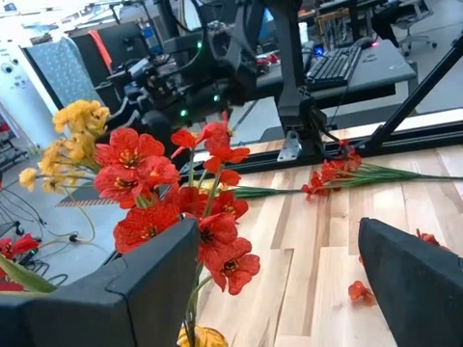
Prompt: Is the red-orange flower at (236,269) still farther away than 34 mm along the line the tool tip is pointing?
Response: Yep.

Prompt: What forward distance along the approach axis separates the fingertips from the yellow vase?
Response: Approx. 162 mm.

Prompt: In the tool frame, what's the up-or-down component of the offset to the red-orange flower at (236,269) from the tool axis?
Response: 52 mm down.

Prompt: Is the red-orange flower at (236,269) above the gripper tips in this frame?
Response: Nope.

